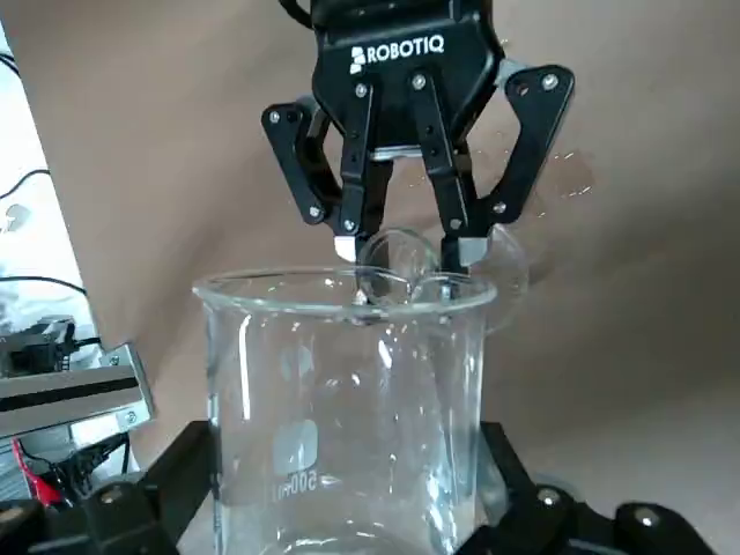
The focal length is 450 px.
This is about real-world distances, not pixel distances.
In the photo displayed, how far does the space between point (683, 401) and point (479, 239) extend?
0.761ft

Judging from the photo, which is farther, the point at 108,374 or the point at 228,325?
the point at 108,374

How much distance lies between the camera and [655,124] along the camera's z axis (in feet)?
1.056

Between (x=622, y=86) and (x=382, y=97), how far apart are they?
0.795ft

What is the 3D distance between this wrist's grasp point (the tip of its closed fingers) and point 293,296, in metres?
0.085

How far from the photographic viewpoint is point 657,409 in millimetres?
310

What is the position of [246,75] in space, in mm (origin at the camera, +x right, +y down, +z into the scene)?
(-121, -202, 432)

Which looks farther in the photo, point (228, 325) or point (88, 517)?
point (228, 325)

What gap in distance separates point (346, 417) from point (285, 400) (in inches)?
0.77

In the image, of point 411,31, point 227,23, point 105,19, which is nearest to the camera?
point 411,31

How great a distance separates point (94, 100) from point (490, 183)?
1.447ft

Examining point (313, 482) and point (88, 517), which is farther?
point (313, 482)

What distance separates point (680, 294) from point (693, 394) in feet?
0.227

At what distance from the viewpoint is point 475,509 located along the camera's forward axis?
16.2 cm

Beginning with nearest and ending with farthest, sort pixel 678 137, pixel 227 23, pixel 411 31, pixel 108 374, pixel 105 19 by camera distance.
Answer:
pixel 411 31
pixel 678 137
pixel 108 374
pixel 227 23
pixel 105 19

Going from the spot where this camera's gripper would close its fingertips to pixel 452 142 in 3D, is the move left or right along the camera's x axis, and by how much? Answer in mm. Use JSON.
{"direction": "right", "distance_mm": 40}

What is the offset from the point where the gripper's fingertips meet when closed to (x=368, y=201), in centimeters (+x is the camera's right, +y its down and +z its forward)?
(0.7, -8.7, 4.2)

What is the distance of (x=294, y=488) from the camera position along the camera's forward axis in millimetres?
138

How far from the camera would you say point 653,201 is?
31.9 cm

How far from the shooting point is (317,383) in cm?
13.7

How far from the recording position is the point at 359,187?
0.194 metres

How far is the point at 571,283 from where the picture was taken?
33.3 centimetres

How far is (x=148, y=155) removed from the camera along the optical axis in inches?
18.21

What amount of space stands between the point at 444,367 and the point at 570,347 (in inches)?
8.93

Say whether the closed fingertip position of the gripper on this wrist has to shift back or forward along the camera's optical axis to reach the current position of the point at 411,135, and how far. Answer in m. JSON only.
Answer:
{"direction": "forward", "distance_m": 0.028}

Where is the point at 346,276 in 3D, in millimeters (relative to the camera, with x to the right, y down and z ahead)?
(-12, -3, 216)

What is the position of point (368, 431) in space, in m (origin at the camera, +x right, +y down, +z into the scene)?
(-0.001, 0.046, 0.140)
